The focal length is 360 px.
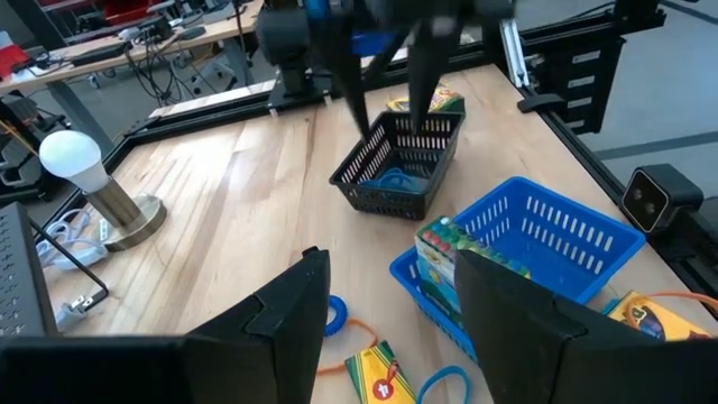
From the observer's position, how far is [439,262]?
0.237m

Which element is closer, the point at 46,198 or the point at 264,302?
the point at 264,302

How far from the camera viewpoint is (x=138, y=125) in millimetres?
769

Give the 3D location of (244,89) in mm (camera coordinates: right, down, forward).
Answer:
(-264, -260, 809)

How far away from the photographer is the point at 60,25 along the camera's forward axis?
383.8cm

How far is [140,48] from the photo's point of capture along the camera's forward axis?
5.872ft

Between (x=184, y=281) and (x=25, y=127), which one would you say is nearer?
(x=184, y=281)

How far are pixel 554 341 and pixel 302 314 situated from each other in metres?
0.047

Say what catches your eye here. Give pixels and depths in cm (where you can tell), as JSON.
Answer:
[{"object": "crayon box", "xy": [441, 244], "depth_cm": 23.5}, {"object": "small black mesh tray", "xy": [399, 170]}]

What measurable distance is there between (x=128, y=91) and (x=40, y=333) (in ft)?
13.862

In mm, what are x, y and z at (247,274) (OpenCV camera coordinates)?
(-126, 76, 397)

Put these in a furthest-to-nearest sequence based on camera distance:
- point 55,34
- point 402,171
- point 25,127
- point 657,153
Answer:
point 55,34 → point 25,127 → point 657,153 → point 402,171

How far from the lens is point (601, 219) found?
27.4cm

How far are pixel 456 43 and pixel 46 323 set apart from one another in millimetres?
316

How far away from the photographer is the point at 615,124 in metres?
1.747

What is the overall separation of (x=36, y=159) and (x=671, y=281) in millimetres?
3274

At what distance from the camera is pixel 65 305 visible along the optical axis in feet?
1.295

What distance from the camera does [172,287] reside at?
1.338ft
